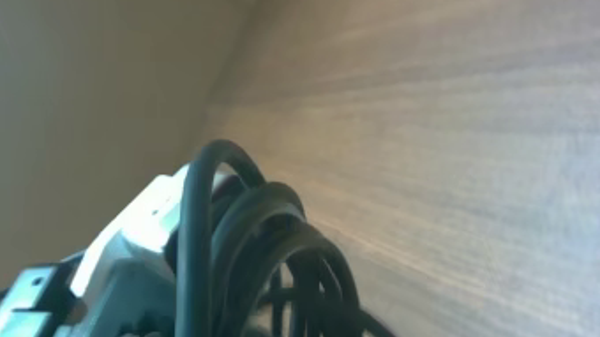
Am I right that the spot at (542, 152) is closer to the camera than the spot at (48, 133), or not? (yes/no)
yes
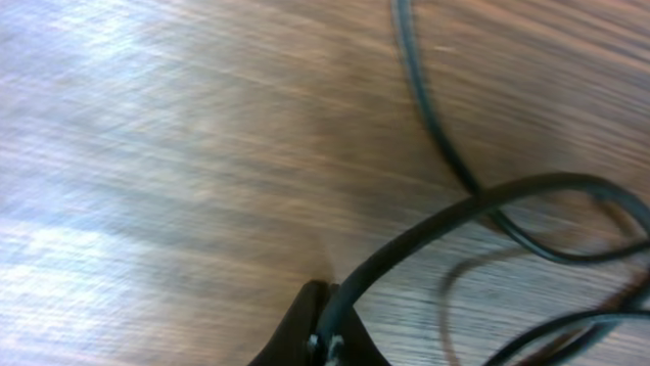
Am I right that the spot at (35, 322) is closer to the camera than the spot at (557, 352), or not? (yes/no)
yes
